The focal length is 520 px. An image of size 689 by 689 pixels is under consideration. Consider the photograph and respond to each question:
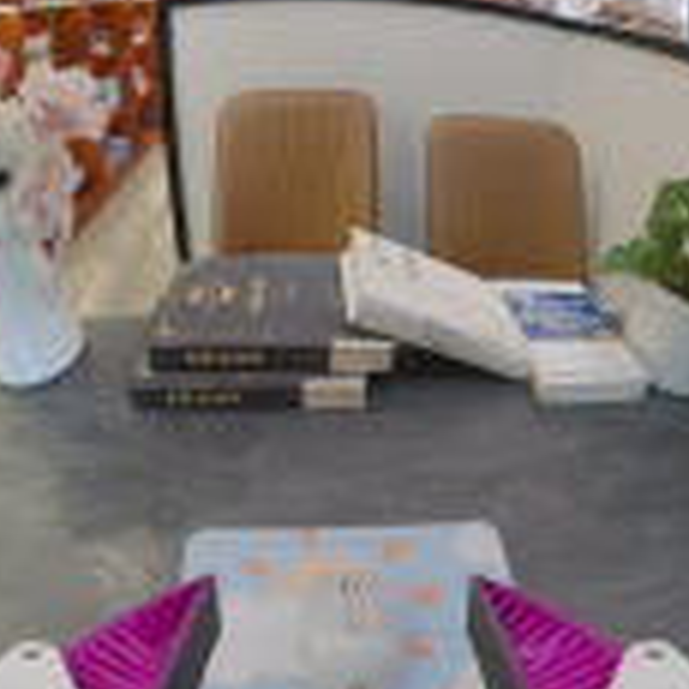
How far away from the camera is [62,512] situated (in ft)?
1.31

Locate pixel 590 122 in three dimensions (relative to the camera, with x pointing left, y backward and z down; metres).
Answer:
(-0.653, -1.200, -0.603)

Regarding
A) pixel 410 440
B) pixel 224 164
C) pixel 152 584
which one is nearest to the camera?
pixel 152 584

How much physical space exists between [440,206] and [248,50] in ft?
2.26

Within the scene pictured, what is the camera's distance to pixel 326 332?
0.51 m

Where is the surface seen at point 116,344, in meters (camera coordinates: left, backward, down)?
(0.274, -0.593, -0.003)

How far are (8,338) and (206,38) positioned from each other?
1.09 meters

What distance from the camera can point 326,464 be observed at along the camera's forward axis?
461 millimetres

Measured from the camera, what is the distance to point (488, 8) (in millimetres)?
1177

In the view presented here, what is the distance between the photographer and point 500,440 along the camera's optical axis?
1.607 feet

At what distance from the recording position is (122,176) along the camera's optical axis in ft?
11.08

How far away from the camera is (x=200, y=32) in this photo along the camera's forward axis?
1.20 m

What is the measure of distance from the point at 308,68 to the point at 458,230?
622 millimetres

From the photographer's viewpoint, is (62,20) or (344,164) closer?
(344,164)

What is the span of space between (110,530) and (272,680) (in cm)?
18.7

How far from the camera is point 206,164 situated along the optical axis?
55.75 inches

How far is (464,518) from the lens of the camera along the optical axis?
0.42 m

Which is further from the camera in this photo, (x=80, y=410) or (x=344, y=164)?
(x=344, y=164)

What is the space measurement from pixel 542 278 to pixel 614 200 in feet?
0.93

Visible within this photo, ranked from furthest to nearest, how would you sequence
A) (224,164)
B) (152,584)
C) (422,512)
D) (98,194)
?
(98,194), (224,164), (422,512), (152,584)

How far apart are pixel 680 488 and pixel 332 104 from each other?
1.15 m

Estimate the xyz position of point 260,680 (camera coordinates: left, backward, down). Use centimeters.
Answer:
(5.7, -29.9, 22.6)

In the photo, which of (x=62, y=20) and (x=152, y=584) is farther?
(x=62, y=20)
